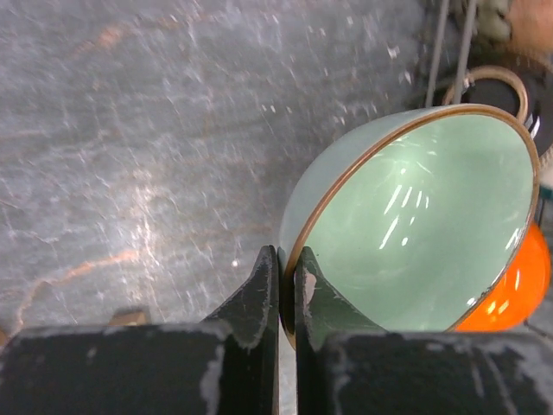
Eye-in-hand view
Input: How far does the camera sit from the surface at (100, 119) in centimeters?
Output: About 29.1 centimeters
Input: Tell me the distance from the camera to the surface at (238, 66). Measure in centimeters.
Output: About 30.2 centimeters
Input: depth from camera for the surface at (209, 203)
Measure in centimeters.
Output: About 30.9 centimeters
